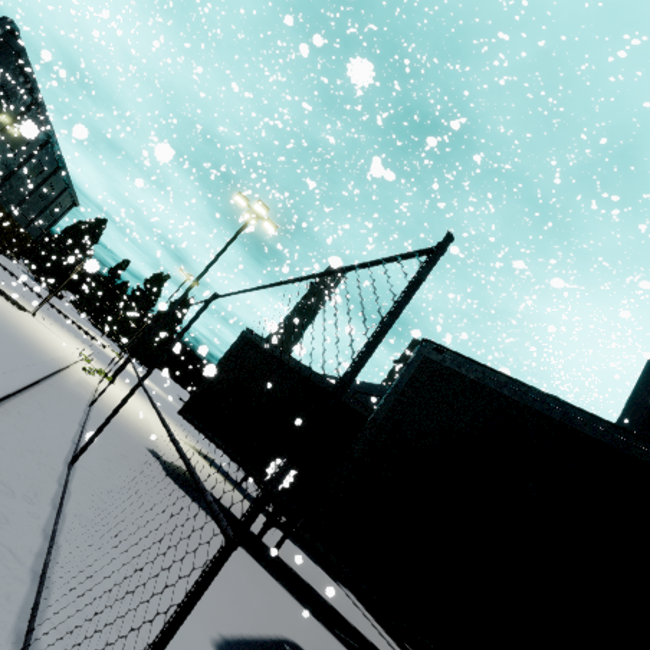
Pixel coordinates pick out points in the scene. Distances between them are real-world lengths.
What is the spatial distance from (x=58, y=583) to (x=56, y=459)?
111 inches

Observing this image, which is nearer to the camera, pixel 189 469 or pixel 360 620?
pixel 189 469

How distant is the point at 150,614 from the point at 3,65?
49.9 meters

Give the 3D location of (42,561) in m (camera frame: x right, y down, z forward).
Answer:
(-2.29, 1.89, 3.56)

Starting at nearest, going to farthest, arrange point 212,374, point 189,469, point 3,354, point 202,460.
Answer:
1. point 189,469
2. point 212,374
3. point 3,354
4. point 202,460

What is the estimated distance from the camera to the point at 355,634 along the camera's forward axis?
1075 cm

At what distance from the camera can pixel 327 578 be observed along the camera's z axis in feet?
49.1

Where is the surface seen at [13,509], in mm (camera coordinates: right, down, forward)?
(-2794, 1644, 3907)

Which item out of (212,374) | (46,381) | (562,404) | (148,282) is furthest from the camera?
(148,282)

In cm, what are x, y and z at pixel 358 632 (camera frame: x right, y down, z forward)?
(69, 712, 1127)

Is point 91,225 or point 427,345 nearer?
point 427,345

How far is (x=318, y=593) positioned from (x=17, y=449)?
29.8ft

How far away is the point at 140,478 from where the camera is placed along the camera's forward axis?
8.76 metres

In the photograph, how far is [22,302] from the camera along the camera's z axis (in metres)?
19.1

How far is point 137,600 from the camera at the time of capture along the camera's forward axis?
169 inches

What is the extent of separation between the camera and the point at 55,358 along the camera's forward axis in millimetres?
11787

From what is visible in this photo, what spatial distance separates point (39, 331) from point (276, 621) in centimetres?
1247

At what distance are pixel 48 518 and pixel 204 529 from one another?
203 inches

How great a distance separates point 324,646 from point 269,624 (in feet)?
5.73

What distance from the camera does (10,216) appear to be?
6194 cm

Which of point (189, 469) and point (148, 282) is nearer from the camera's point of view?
point (189, 469)

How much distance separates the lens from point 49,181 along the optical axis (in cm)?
6607

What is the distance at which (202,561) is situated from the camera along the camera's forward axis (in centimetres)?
709
